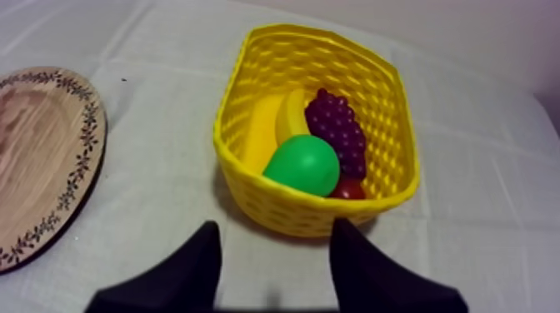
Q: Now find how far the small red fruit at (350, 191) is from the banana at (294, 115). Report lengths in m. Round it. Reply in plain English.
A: Somewhere around 0.11 m.
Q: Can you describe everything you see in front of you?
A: A yellow woven-look basket sits on a pale cloth, holding a bunch of dark purple grapes, a smooth green item, something yellow and something red. To the left is part of a round wooden board with a dark leafy pattern around its rim. My two dark gripper fingers show at the bottom.
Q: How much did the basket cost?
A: I can't tell from the image.
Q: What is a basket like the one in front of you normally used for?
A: It is normally used for holding or carrying items together.
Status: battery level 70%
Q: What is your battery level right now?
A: My battery level is 70%.
